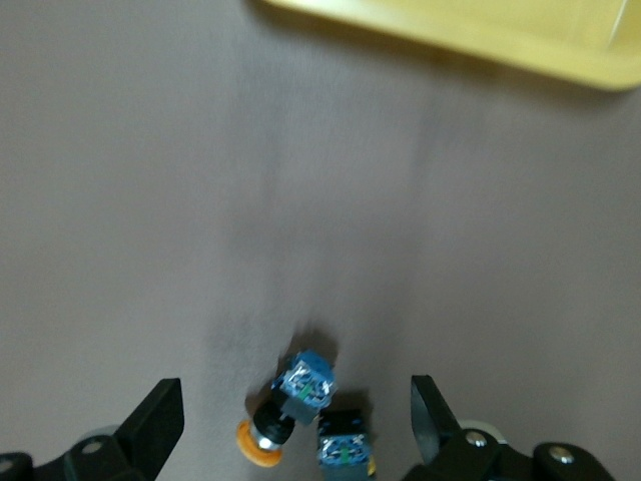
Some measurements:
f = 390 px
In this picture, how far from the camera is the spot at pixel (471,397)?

29.3 cm

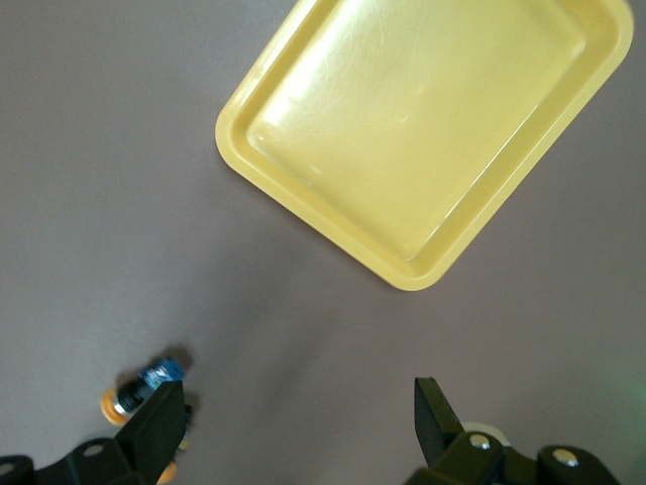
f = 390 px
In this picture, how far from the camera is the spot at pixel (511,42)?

37.2 cm

